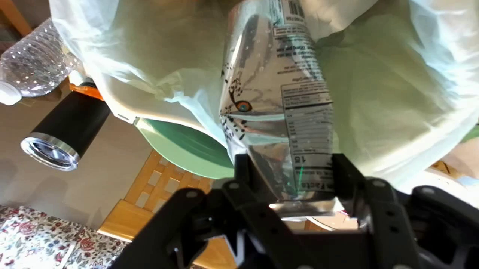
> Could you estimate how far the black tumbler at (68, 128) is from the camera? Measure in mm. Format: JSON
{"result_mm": 475}
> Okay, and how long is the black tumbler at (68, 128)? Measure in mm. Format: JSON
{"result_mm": 148}
